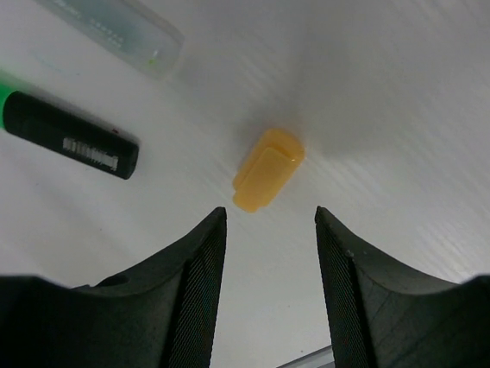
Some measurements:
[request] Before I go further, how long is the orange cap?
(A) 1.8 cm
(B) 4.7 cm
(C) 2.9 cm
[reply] B
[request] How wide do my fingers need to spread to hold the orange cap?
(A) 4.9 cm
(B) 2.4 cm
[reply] B
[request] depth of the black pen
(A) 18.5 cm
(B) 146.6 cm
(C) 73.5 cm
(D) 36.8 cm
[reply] A
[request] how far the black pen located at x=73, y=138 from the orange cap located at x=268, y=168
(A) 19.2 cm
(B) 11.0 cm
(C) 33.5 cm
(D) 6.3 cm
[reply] B
